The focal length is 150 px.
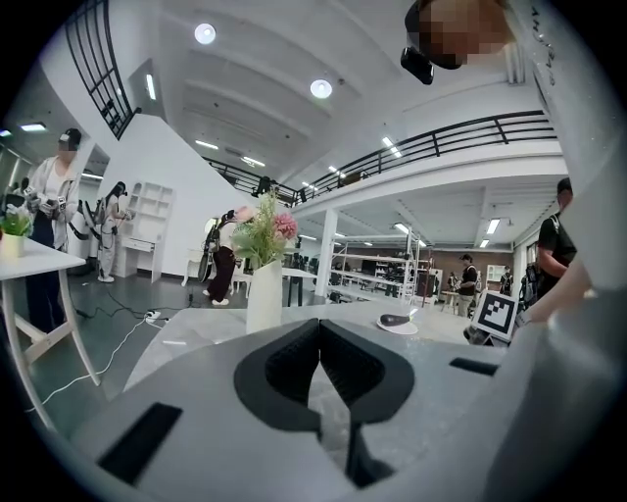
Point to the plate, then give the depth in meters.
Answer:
[399, 329], 0.433 meters

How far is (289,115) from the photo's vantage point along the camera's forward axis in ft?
14.26

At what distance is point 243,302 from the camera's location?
2318mm

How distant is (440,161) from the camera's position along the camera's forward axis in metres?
1.75

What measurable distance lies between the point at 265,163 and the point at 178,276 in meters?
6.72

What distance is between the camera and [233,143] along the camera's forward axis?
550.0 centimetres

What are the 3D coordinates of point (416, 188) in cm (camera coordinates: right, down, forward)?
(171.1, -100.9, 212.4)

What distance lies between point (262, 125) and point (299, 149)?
75.66 inches

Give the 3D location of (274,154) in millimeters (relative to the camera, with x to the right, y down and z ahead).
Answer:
(-1975, -4534, 6315)

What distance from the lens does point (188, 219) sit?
2.55 meters

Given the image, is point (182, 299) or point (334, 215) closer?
point (182, 299)

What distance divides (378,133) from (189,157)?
5987mm

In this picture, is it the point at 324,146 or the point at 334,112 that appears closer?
the point at 334,112

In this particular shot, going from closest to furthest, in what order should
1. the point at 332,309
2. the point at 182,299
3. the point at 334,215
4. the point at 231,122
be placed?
the point at 332,309
the point at 182,299
the point at 334,215
the point at 231,122

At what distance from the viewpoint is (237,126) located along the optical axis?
4.66 metres

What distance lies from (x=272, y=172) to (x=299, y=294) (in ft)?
25.76

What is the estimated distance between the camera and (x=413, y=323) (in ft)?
1.72

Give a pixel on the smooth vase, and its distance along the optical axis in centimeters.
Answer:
[264,293], 26.9 centimeters

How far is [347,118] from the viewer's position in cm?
412.9
